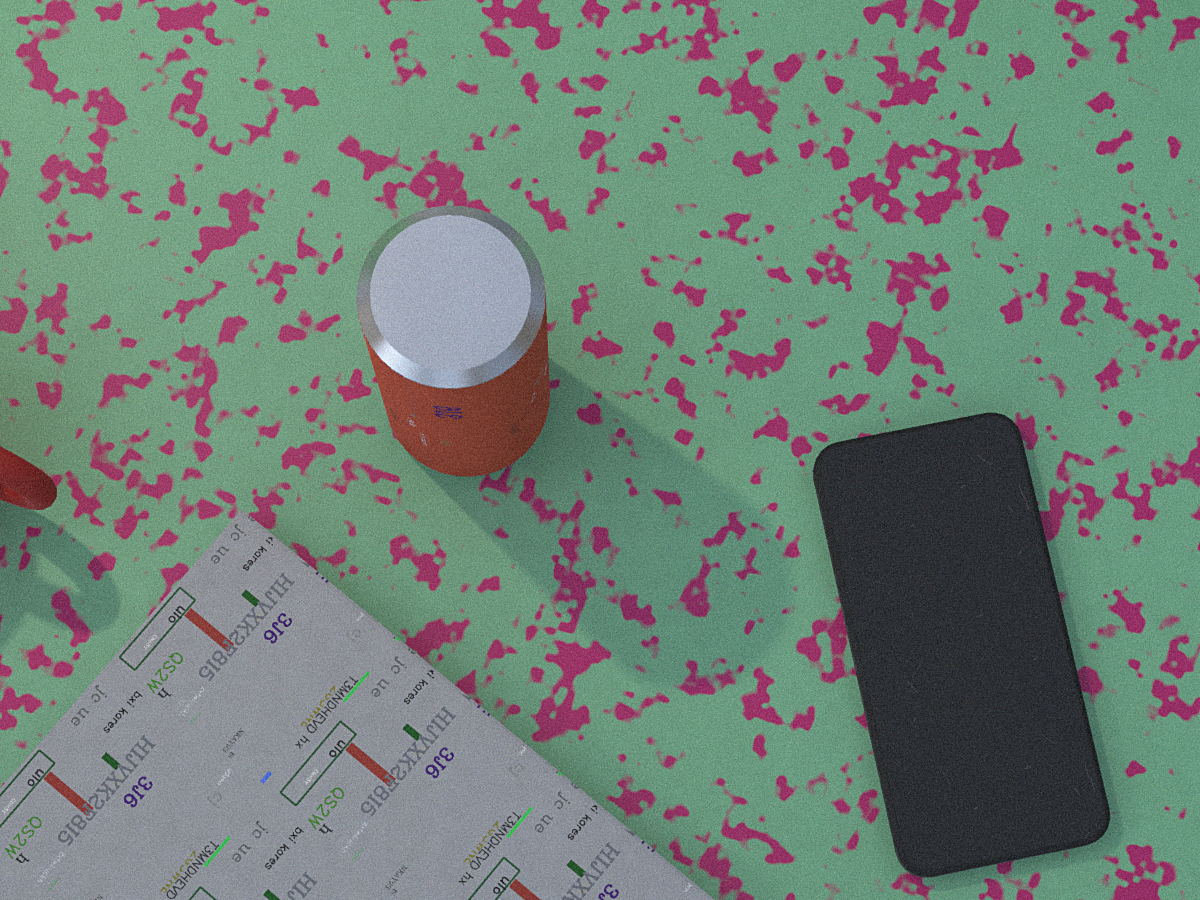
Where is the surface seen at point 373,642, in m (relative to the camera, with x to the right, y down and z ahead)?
(-0.071, 0.060, 0.913)

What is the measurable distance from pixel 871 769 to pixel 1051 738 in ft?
0.188

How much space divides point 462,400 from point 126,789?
0.175 meters

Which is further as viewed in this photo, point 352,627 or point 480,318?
point 352,627

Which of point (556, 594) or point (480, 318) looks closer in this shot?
point (480, 318)

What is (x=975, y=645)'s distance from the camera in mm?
926

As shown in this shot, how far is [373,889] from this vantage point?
897 mm

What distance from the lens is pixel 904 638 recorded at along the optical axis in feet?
3.038

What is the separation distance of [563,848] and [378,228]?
0.213m

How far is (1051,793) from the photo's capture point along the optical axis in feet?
3.006

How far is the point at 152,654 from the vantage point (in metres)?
0.912

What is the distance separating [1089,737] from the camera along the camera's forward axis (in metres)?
0.920

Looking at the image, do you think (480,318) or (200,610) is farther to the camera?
(200,610)

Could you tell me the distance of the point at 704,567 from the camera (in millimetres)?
939

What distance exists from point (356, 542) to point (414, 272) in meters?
0.146

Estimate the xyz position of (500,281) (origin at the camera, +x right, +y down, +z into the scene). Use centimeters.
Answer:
(-2.8, -4.7, 81.9)

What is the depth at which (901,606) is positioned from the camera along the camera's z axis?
92.8 cm

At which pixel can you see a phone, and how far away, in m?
(960, 645), 0.926 m
